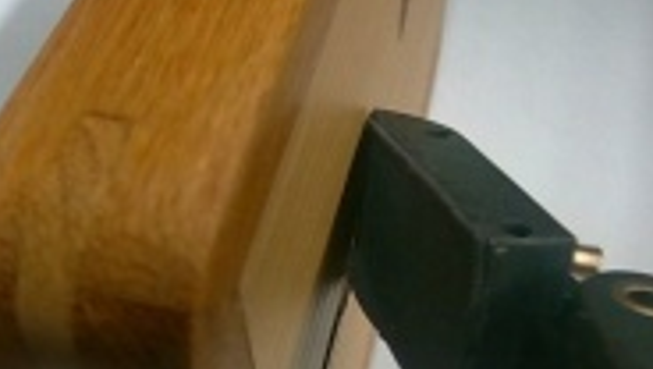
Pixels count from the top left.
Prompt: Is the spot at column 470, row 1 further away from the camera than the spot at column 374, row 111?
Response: yep

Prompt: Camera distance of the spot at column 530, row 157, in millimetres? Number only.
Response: 243

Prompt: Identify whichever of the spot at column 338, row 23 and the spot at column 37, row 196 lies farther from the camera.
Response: spot at column 338, row 23

